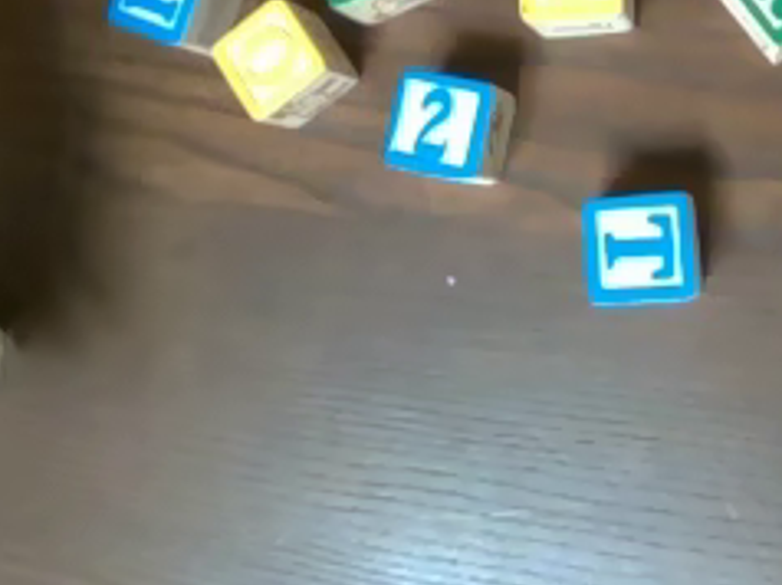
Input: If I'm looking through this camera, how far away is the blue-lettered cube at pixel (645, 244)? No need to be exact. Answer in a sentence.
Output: The blue-lettered cube at pixel (645, 244) sits about 300 mm away.
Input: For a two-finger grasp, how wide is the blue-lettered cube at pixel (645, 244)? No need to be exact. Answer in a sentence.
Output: I'd say 32 mm.
